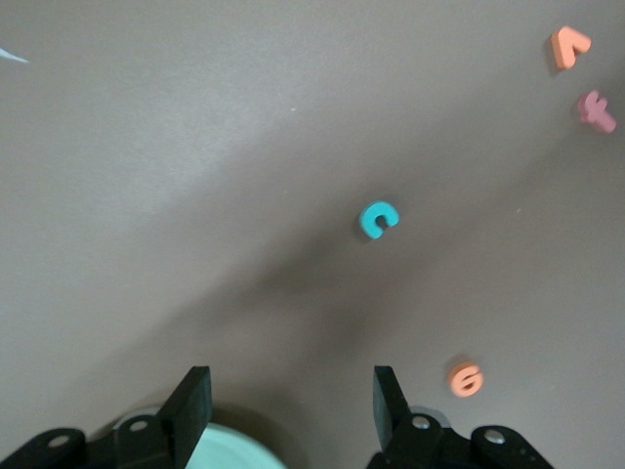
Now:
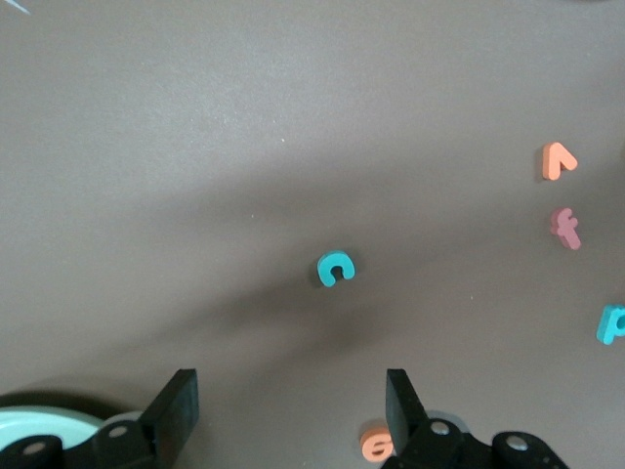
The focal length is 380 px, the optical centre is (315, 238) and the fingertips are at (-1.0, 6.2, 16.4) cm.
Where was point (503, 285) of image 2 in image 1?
[546, 190]
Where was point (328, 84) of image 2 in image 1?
[320, 41]
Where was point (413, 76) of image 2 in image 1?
[400, 7]
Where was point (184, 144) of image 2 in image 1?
[202, 141]
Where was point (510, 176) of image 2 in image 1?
[524, 77]
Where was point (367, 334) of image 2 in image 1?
[426, 275]
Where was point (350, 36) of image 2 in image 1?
out of view
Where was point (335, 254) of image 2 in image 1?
[374, 205]
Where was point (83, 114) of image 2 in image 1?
[103, 142]
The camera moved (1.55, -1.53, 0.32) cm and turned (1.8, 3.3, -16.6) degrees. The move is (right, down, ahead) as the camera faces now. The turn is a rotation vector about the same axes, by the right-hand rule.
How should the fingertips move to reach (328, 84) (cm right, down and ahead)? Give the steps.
Match in image 1: (320, 41)
Lens distortion: small
Corrected for the turn = (320, 41) rotated by (-1.8, -3.3, 16.6) degrees = (352, 63)
Parallax in x = 352 − 328 = 24 px
Pixels from centre = 352 − 315 = 37 px
Depth = (focal length × move right − pixels from centre × move ahead) / parallax = (380 × 1.55 − 37 × 0.32) / 24 = (589 − 11.84) / 24 = 577.16 / 24 = 24.0 cm
Right of the camera = (x − centre x) × depth / focal length = (328 − 315) × 24.0 / 380 = 0.8 cm
Down from the camera = (y − centre y) × depth / focal length = (84 − 238) × 24.0 / 380 = -9.7 cm
From the fingertips = (right, down, depth) − fingertips = (0.8, -9.7, 24.0) − (-1.0, 6.2, 16.4) = (1.8, -15.9, 7.6) cm
Would closing now pinch that exact spot? no
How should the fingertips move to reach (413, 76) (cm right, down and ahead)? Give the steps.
Match in image 1: (400, 7)
Lens distortion: small
Corrected for the turn = (400, 7) rotated by (-1.8, -3.3, 16.6) degrees = (435, 56)
Parallax in x = 435 − 413 = 22 px
Pixels from centre = 435 − 315 = 120 px
Depth = (focal length × move right − pixels from centre × move ahead) / parallax = (380 × 1.55 − 120 × 0.32) / 22 = (589 − 38.4) / 22 = 550.6 / 22 = 25.0 cm
Right of the camera ≈ 6.5 cm
Down from the camera ≈ -10.8 cm
From the fingertips = (right, down, depth) − fingertips = (6.5, -10.8, 25.0) − (-1.0, 6.2, 16.4) = (7.5, -17.0, 8.6) cm
Would closing now pinch that exact spot? no
